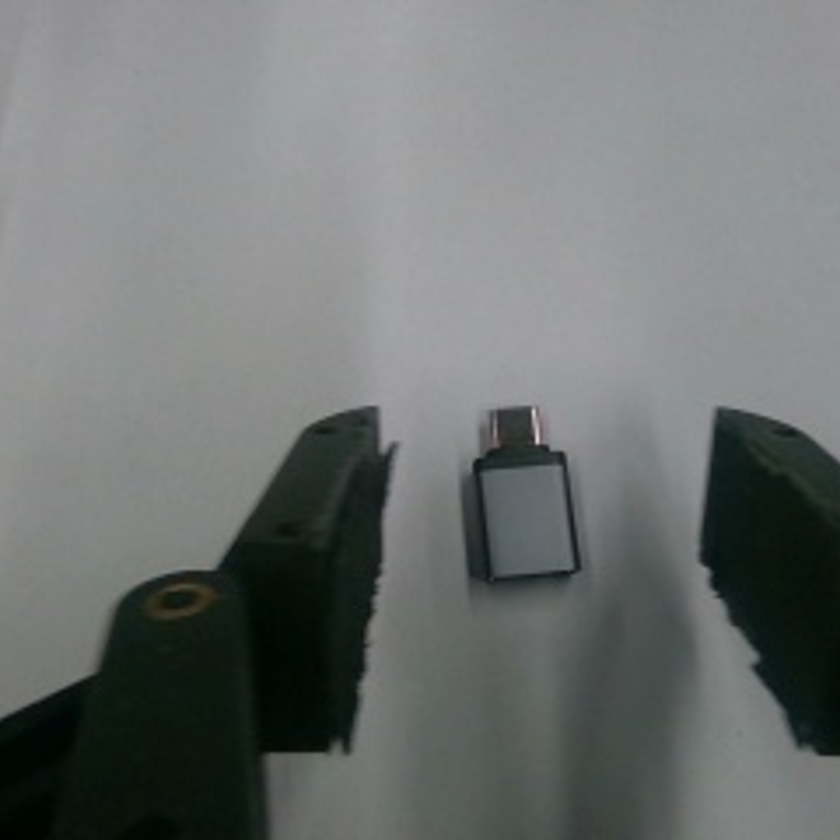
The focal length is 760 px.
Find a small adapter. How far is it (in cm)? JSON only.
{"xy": [523, 484], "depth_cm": 11.5}
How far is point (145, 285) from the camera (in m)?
0.13
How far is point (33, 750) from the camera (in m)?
0.06
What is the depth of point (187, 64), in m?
0.14
